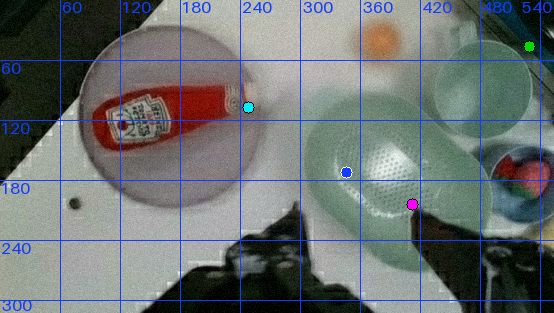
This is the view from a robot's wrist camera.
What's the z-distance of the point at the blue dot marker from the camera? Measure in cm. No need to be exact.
54
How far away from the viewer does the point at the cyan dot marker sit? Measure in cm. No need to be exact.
54
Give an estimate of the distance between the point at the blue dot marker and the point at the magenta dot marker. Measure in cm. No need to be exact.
10
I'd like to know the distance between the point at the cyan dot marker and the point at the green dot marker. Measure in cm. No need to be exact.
39
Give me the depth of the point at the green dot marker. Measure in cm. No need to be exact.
55
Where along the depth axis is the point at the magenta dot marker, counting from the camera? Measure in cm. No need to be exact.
54
